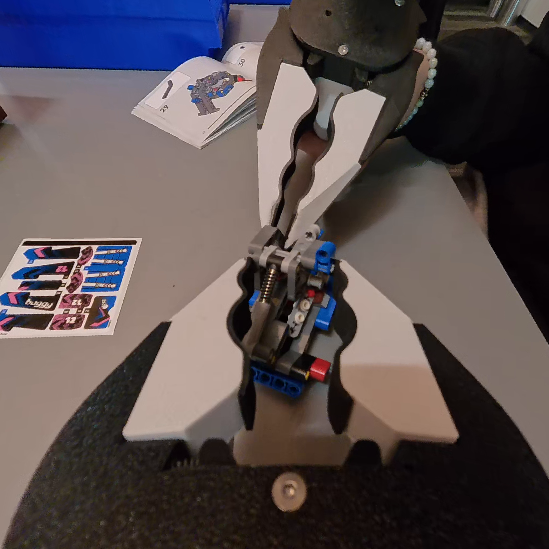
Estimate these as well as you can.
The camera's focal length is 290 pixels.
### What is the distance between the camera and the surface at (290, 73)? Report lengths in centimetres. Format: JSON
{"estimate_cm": 17.6}

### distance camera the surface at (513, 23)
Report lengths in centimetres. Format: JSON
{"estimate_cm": 260.7}

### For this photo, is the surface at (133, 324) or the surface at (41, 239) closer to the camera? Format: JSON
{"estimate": "surface at (133, 324)"}

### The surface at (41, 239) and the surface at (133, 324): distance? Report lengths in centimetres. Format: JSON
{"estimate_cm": 11.0}

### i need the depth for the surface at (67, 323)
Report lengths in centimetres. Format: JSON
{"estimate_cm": 18.8}

